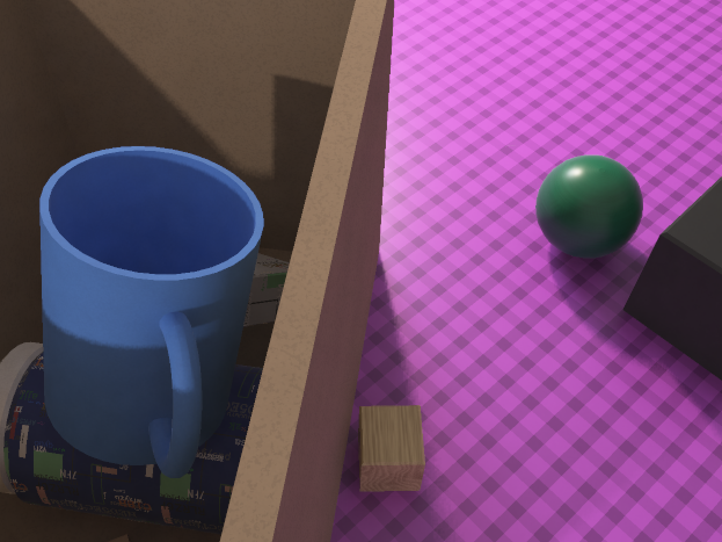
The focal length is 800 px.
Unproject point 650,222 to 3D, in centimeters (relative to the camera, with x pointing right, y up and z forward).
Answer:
(20.1, 3.4, 56.0)

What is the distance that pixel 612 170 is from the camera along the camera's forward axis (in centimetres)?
49.8

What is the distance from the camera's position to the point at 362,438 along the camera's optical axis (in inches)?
16.44

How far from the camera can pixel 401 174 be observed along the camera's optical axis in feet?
1.92

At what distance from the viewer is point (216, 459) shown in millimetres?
362

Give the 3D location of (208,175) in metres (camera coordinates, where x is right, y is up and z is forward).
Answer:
(-0.064, 0.039, 0.332)

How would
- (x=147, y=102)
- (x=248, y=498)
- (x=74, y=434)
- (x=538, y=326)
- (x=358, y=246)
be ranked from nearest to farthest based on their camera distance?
(x=248, y=498)
(x=74, y=434)
(x=358, y=246)
(x=147, y=102)
(x=538, y=326)

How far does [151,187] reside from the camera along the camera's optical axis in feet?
1.11

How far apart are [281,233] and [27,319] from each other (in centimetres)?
16.3

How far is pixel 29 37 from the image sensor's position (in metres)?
0.41

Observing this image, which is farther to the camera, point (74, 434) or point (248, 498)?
point (74, 434)

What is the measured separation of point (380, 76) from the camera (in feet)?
1.18

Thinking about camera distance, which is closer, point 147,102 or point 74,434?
point 74,434

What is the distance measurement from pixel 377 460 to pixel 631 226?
8.71 inches

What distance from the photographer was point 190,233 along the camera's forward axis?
35.3 centimetres

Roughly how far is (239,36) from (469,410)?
0.802 feet

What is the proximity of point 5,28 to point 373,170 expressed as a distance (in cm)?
19.3

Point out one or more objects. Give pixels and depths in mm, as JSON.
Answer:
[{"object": "block", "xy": [391, 448], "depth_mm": 414}, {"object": "mug", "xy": [136, 312], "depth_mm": 279}, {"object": "ball", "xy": [589, 206], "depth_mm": 491}]
